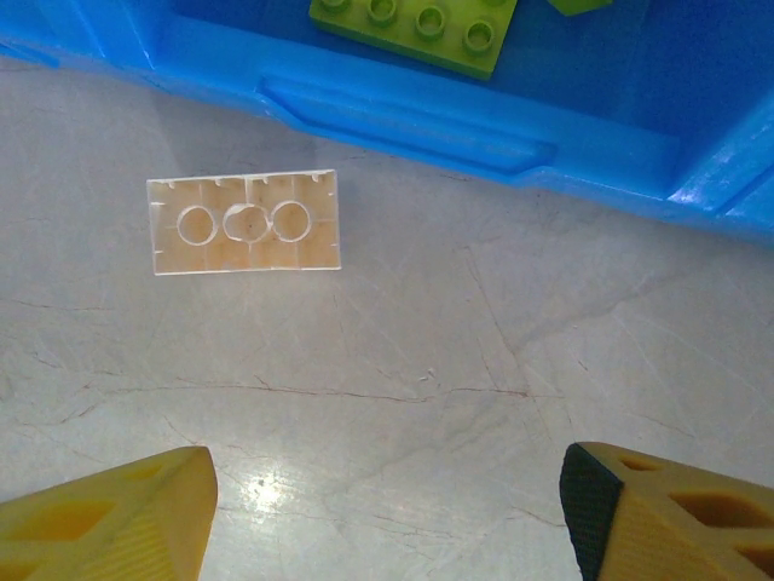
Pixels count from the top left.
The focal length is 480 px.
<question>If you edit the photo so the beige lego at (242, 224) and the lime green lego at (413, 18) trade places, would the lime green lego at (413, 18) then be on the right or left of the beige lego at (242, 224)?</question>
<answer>left</answer>
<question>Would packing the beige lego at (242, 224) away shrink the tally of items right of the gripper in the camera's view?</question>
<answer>no</answer>
